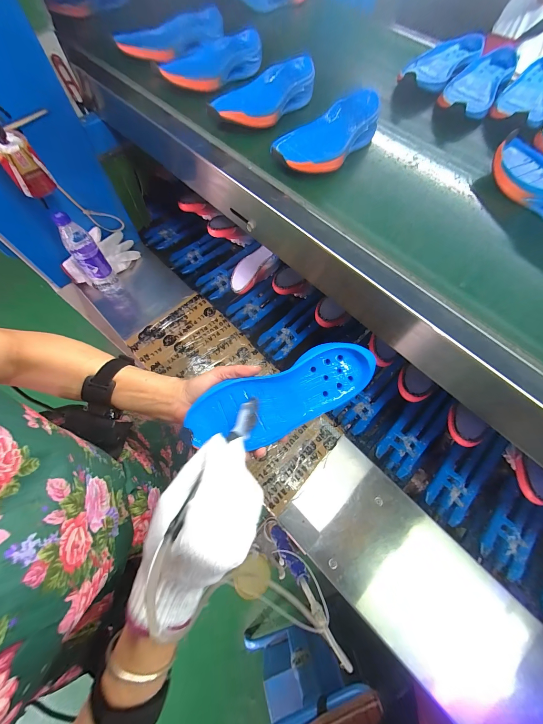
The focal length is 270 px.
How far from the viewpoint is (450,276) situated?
1.143 ft

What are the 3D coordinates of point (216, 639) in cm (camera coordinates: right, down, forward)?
(-20.2, 101.3, 96.7)

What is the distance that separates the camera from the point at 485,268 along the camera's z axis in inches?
13.86

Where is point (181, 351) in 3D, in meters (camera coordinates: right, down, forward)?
(-0.235, -0.027, 0.695)

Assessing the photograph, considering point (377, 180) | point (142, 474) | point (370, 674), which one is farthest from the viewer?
point (370, 674)

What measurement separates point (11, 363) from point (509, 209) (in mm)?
759

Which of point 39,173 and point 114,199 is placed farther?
point 114,199

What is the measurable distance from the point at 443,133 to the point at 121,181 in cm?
79.3

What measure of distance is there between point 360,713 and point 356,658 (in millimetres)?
287

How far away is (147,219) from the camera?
86.3 centimetres

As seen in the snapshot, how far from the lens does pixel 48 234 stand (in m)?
0.653

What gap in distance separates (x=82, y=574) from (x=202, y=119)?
62.8cm

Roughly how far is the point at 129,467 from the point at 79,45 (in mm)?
867

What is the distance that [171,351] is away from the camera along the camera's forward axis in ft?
2.289

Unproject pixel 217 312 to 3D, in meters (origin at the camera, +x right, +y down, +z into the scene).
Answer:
(-0.151, -0.140, 0.747)

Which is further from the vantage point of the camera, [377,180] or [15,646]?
[377,180]

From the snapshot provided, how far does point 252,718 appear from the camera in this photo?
950mm

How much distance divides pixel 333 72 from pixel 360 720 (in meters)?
1.608

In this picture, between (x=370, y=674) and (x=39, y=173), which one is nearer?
(x=39, y=173)

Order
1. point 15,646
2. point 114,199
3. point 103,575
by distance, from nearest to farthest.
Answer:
point 15,646 < point 103,575 < point 114,199

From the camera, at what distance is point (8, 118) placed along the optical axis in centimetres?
49.7

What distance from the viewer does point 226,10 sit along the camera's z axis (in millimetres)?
639

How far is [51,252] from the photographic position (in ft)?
2.255
